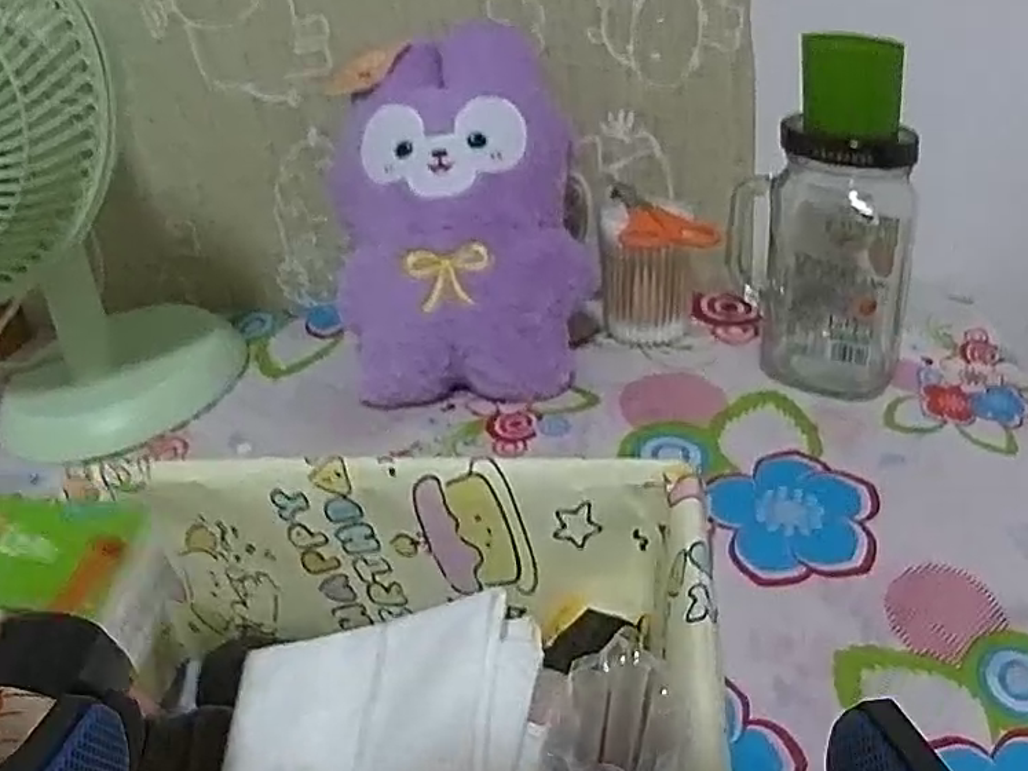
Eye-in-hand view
With a single light equally far from each, which of the green lid or the purple plush toy would shade a bigger patch of the surface behind it? the purple plush toy
Which would hide a larger part of the camera image when carried close to the lens, the purple plush toy or the green lid? the purple plush toy
Ranked by vertical place in the image, with rank 1 nearest the top edge, which of the green lid or the purple plush toy has the higher-numbered rank? the purple plush toy
With y growing downward, would a filter keeping objects whose y is greater than the y of the green lid keep the purple plush toy? yes
Hooking the green lid and towing it rightward across the picture would take it which way, toward the centre or away from the centre? away from the centre
